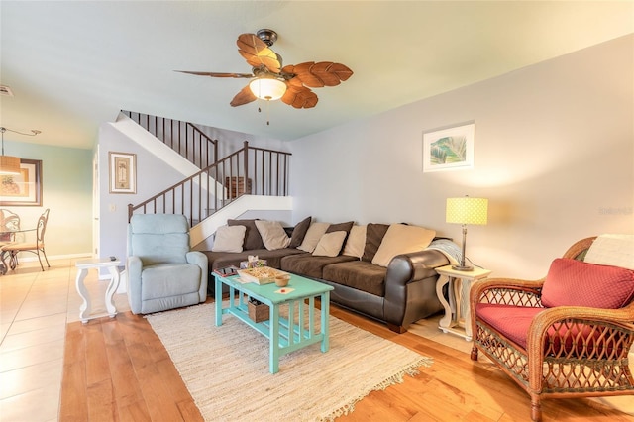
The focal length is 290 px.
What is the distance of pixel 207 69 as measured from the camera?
2.65 m

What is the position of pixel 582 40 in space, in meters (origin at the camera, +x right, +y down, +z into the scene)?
(2.03, -1.30, 2.20)

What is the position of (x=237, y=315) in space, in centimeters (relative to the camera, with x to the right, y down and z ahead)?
(-73, 95, 262)

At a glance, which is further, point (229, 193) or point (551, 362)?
point (229, 193)

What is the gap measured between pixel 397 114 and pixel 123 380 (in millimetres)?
3808

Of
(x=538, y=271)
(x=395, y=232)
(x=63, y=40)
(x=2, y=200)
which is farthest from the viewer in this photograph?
(x=2, y=200)

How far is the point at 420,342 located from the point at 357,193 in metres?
2.32

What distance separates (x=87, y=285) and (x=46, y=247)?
3117 mm

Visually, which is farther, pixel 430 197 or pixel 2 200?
pixel 2 200

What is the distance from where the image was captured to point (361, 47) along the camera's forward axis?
2273mm

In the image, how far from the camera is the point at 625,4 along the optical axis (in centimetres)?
181

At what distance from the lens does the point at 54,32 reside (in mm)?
2107

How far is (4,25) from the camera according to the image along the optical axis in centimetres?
203

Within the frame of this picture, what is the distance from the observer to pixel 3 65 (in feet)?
8.63

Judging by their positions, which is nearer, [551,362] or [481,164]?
[551,362]

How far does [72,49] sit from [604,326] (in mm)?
4149

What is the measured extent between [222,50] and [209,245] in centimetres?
326

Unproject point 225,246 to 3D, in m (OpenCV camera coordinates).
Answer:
(-1.39, 0.53, 4.36)

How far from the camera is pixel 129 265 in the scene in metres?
2.99

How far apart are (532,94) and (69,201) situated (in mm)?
8217

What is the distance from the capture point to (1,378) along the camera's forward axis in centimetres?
191

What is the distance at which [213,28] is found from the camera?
2.04 metres

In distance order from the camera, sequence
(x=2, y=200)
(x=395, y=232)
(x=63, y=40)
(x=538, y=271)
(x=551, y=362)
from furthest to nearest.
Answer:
(x=2, y=200) > (x=395, y=232) > (x=538, y=271) > (x=63, y=40) > (x=551, y=362)
